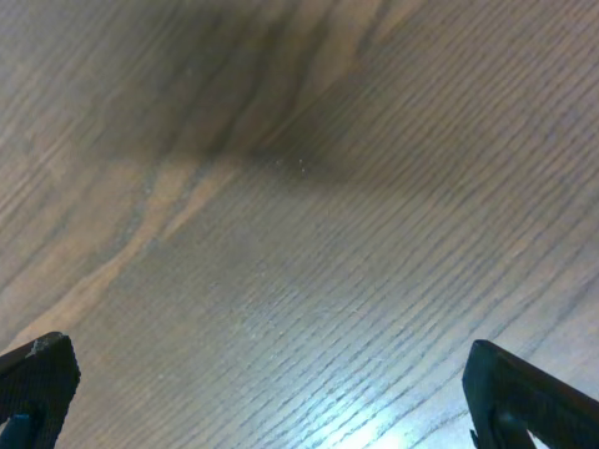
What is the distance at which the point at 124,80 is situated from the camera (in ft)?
0.73

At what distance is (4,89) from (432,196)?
0.844ft

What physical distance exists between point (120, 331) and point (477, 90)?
0.749 feet

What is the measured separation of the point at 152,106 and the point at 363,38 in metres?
0.12

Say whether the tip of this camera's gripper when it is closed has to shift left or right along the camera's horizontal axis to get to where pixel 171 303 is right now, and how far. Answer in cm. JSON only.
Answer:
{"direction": "left", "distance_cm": 6.3}

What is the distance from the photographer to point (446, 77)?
206mm

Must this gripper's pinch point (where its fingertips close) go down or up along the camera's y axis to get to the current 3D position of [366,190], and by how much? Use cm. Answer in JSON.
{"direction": "up", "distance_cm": 5.2}

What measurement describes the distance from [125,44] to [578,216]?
0.25 metres

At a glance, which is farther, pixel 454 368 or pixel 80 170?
pixel 80 170

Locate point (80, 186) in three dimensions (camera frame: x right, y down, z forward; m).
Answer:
(-0.128, -0.022, 0.226)

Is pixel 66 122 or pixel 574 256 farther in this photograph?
pixel 66 122

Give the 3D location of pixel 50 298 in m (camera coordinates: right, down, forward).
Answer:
(-0.148, 0.044, 0.228)

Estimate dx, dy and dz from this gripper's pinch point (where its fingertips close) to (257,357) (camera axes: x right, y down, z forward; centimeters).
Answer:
(-1.4, 3.7, 12.1)

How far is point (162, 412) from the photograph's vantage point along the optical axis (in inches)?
8.69

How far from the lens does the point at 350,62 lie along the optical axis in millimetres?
211

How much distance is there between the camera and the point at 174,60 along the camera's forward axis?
22.0cm

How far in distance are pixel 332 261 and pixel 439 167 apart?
7.1 cm

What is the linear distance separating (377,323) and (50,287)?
18.8 centimetres

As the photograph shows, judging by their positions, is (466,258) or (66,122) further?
(66,122)

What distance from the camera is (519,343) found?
0.664 feet

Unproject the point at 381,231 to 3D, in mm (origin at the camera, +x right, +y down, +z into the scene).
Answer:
(41, 3, 209)

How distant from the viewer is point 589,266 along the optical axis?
200 mm

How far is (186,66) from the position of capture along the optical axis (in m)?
0.22

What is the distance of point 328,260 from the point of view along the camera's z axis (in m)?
0.21

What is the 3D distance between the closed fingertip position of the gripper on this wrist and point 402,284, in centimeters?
12.8
